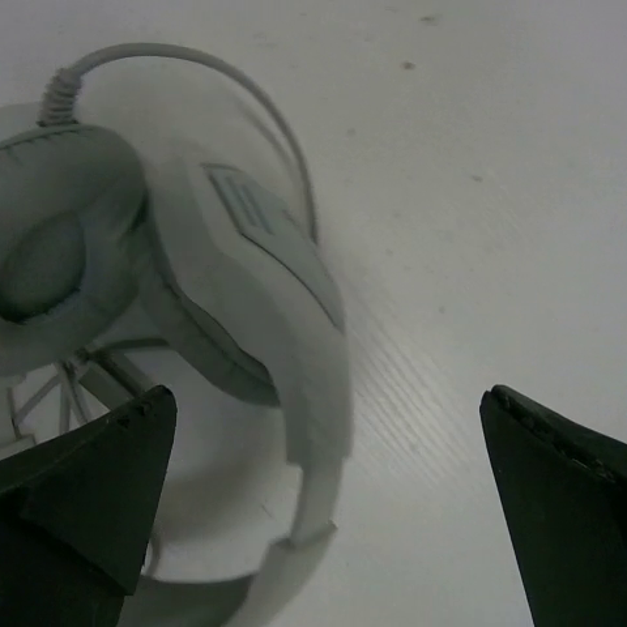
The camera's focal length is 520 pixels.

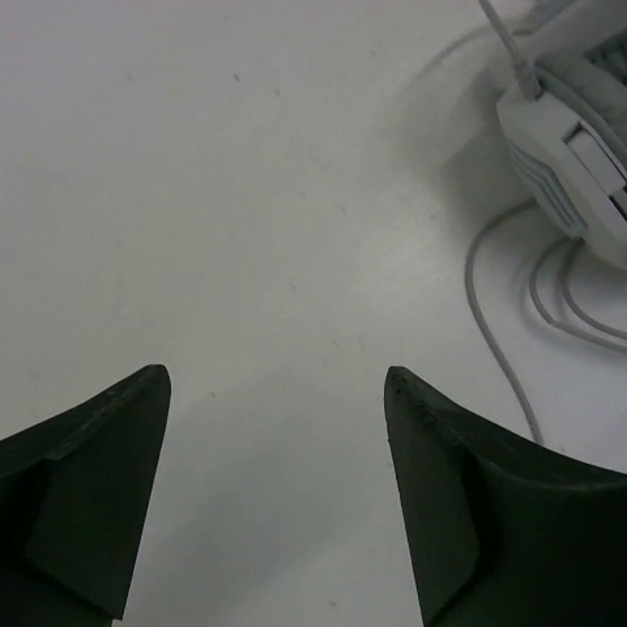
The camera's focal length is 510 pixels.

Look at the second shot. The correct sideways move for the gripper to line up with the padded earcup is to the right.
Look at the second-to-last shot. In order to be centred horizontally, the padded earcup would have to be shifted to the right.
